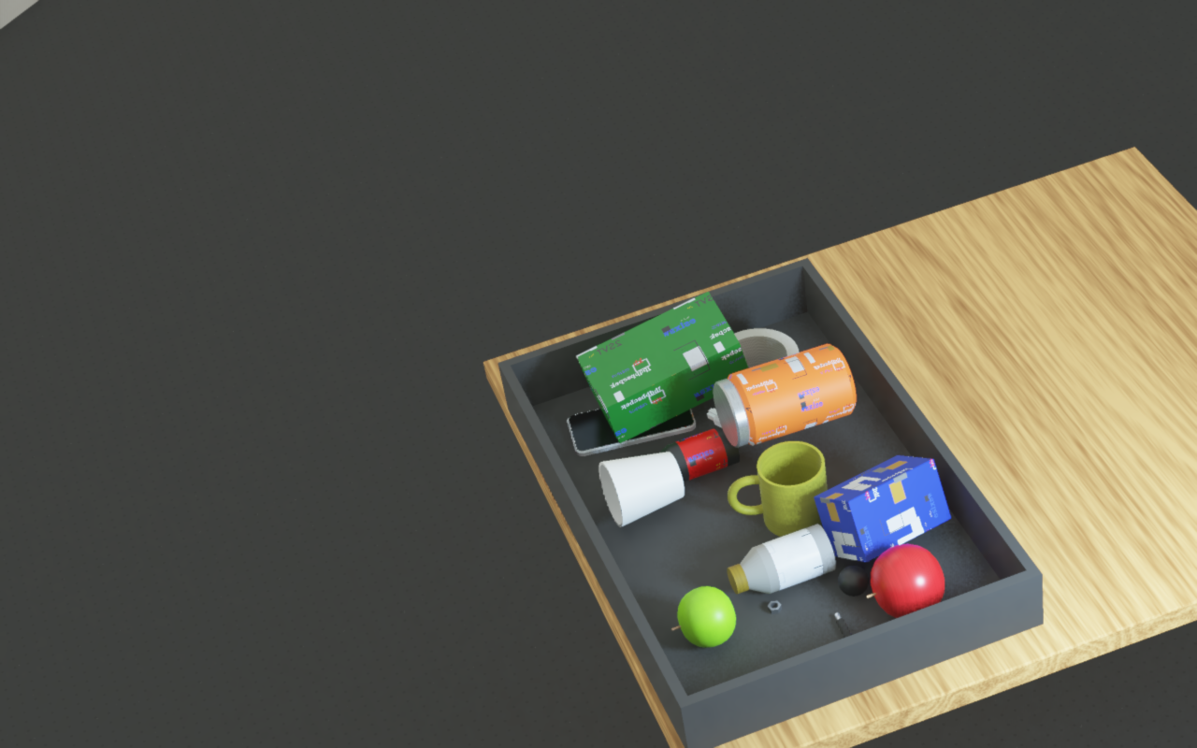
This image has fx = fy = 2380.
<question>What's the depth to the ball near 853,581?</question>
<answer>8.3 feet</answer>
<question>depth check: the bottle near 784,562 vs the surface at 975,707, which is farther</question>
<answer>the surface at 975,707</answer>
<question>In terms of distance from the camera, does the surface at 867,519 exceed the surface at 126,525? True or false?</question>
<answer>false</answer>
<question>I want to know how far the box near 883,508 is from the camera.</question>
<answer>8.3 feet</answer>
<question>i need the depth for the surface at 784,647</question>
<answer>8.2 feet</answer>
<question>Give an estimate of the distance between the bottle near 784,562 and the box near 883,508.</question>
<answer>0.4 feet</answer>
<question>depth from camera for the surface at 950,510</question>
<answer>8.6 feet</answer>
